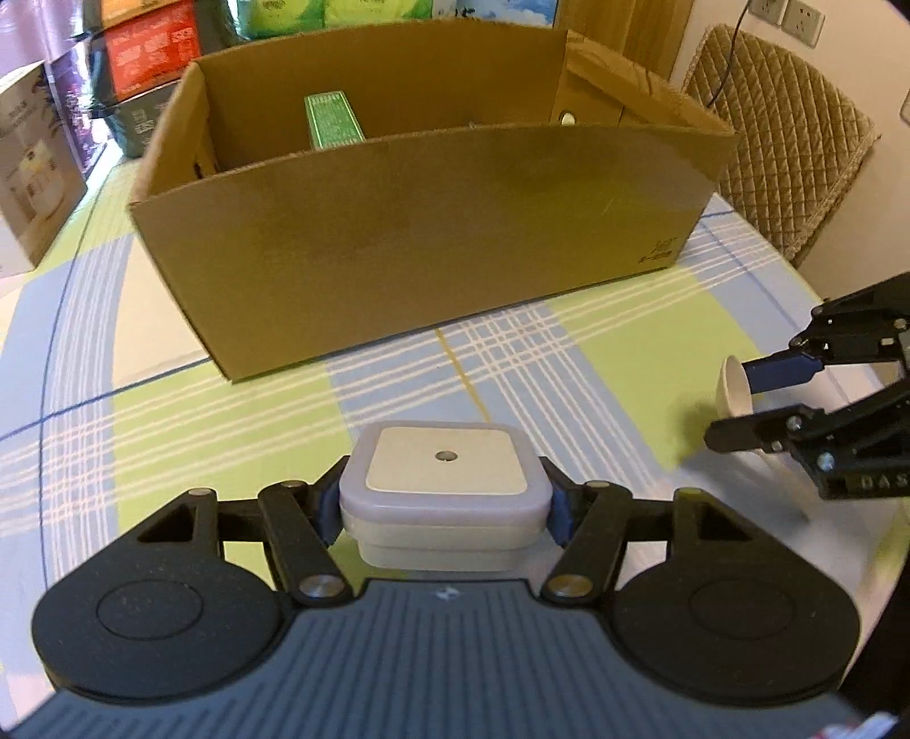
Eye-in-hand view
Is the width of the night-light smaller than 8 centimetres? True or false?
=> true
To get the night-light over to the box at (x=421, y=239), would it have to move closer to the camera or farther from the camera?
=> farther
which way does the box at (x=421, y=239) move in the image to get to the night-light, up or down?
=> down
